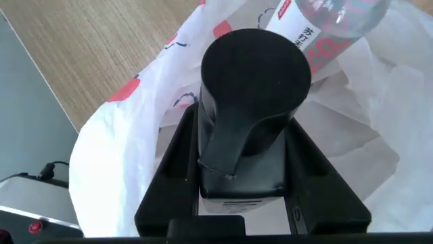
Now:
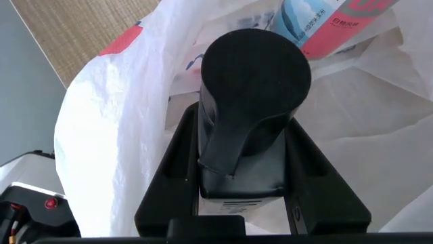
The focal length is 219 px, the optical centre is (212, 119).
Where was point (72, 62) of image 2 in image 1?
[75, 98]
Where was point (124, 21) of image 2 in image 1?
[121, 64]
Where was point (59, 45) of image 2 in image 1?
[65, 84]
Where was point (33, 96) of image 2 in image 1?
[21, 118]
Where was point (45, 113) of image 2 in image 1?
[32, 134]
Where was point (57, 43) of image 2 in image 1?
[63, 82]
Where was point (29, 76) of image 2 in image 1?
[17, 98]
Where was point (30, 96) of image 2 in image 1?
[17, 118]
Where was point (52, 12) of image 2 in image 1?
[59, 56]
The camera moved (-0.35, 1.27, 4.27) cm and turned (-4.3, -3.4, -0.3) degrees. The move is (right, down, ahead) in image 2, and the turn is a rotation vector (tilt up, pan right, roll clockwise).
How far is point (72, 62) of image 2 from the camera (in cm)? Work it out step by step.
Same point in image 1: (75, 98)
Lens distortion: small
Corrected for the turn = (75, 98) rotated by (4.3, 3.4, 0.3) degrees = (91, 82)
Disparity in y = 82 - 62 = 20 px
Pixels from centre = 82 - 119 = -37 px
Depth = (focal length × move down - pixels from centre × move ahead) / disparity = (219 × 1.27 - (-37) × 4.27) / 20 = (278.13 - (-157.99)) / 20 = 436.12 / 20 = 21.8 cm
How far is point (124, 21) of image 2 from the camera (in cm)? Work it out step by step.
Same point in image 1: (121, 64)
Lens distortion: small
Corrected for the turn = (121, 64) rotated by (4.3, 3.4, 0.3) degrees = (134, 47)
Disparity in y = 47 - 21 = 26 px
Pixels from centre = 47 - 119 = -72 px
Depth = (focal length × move down - pixels from centre × move ahead) / disparity = (219 × 1.27 - (-72) × 4.27) / 26 = (278.13 - (-307.44)) / 26 = 585.57 / 26 = 22.5 cm
